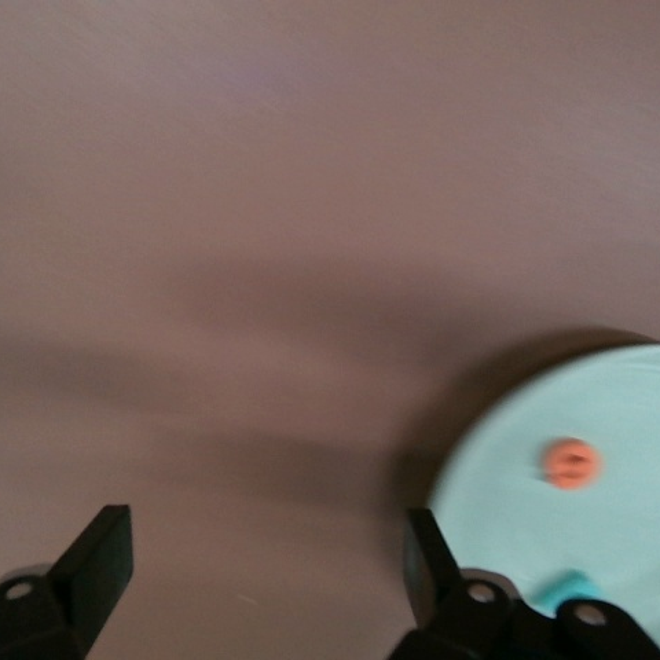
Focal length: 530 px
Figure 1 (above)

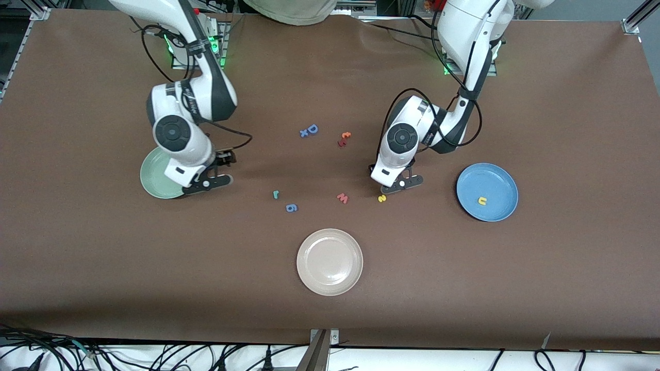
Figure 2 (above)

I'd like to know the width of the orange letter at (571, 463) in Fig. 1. 3 cm
